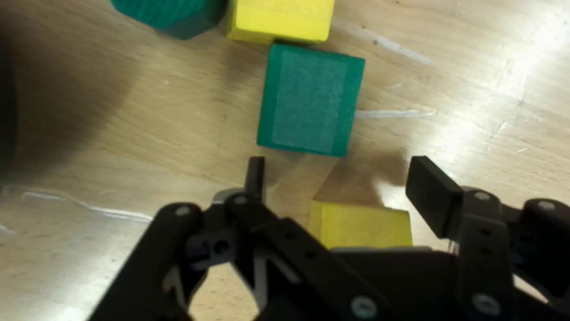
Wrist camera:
Can you estimate how wide the green block located at [313, 79] actually is? Reply in plain English.

It's about 0.037 meters across.

How far do you reckon the green block located at [313, 79] is from the yellow block located at [266, 20]? Reply in plain English.

Approximately 0.028 meters.

Let me know the depth of the yellow block located at [266, 20]. Reply in plain English.

0.114 meters, roughly.

